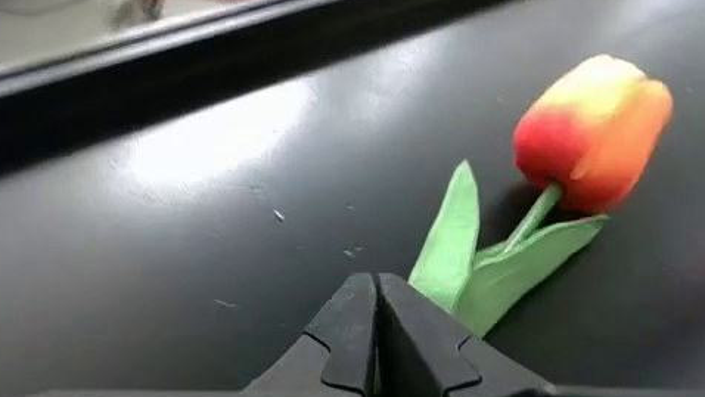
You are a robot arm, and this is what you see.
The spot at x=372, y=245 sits 0.130 m from the camera.
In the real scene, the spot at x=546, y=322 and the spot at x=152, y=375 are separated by 0.092 m, point to point.
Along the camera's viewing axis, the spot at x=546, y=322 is 0.115 m out.
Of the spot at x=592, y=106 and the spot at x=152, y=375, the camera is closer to the spot at x=152, y=375.
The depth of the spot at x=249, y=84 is 0.181 m.
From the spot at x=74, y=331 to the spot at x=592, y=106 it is 0.141 m.
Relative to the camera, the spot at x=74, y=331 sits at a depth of 0.108 m.
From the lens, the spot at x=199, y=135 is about 0.159 m away.
